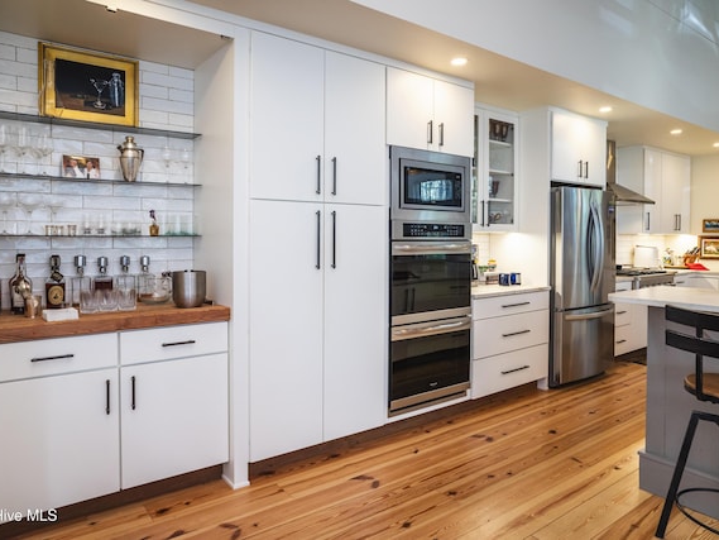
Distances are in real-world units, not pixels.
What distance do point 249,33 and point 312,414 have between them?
6.76ft

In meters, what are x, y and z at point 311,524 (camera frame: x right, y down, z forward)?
(-0.22, 1.14, 2.29)

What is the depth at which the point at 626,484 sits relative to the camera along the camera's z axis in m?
2.68

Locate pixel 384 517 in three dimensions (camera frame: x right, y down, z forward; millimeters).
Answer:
(114, 1132, 2351)

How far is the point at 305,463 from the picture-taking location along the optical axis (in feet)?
9.56

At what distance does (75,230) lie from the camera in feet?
8.50

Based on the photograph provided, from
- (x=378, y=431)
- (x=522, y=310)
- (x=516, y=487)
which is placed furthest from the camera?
(x=522, y=310)

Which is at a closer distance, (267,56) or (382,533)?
(382,533)

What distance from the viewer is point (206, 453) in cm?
260

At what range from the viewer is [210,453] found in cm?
261

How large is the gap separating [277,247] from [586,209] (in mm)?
2964

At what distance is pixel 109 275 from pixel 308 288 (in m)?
1.09

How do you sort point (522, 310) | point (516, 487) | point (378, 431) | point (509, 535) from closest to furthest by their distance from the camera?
point (509, 535)
point (516, 487)
point (378, 431)
point (522, 310)

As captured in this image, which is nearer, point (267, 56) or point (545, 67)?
point (267, 56)

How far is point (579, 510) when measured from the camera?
95.5 inches

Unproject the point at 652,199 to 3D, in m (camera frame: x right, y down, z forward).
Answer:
(3.46, -0.84, 6.17)

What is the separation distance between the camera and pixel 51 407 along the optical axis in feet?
7.10

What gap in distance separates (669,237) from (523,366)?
4.13 meters

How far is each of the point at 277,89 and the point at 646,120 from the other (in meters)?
3.78

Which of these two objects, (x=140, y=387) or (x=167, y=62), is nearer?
(x=140, y=387)

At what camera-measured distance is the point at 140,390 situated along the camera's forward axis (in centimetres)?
239

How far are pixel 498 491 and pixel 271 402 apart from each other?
125 centimetres

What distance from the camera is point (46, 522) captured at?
7.29 ft
